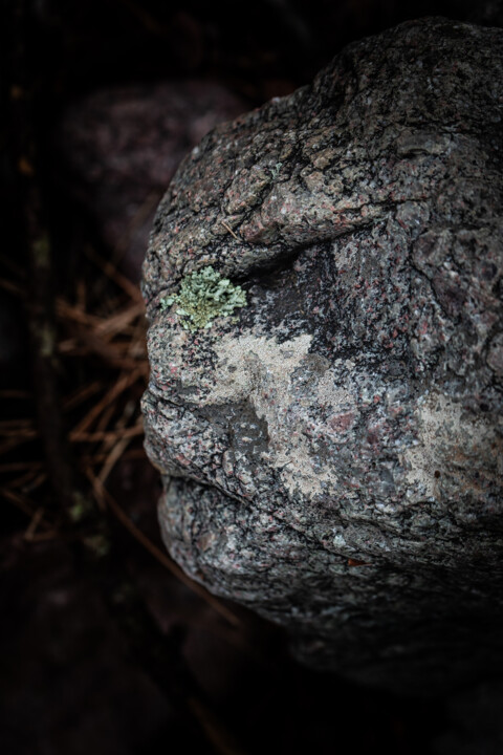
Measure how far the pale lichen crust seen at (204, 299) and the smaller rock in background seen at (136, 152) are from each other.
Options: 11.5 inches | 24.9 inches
11.5 inches

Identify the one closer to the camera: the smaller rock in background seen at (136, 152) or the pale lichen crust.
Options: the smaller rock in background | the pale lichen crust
the pale lichen crust

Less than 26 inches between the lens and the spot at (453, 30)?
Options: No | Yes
Yes

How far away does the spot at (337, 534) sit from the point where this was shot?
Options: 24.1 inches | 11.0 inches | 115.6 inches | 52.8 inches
11.0 inches

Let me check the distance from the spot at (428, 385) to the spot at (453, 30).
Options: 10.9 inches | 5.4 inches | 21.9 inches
5.4 inches

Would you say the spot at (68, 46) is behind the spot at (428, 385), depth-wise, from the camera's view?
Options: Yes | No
Yes

